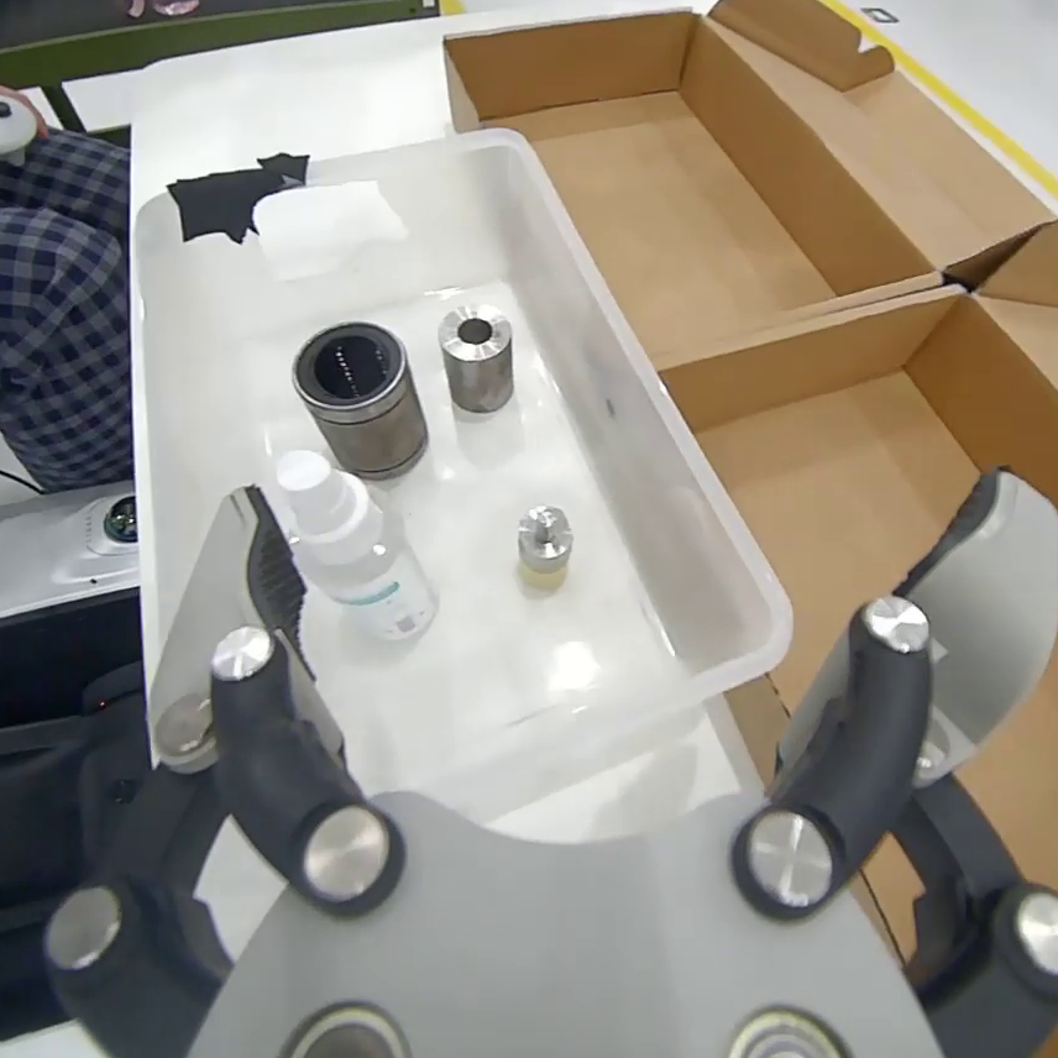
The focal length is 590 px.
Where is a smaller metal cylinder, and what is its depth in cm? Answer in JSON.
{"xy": [475, 335], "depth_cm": 32.4}
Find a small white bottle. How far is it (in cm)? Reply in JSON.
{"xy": [349, 548], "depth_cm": 20.2}
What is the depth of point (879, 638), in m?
0.081
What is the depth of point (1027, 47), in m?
2.178
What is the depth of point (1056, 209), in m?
1.590
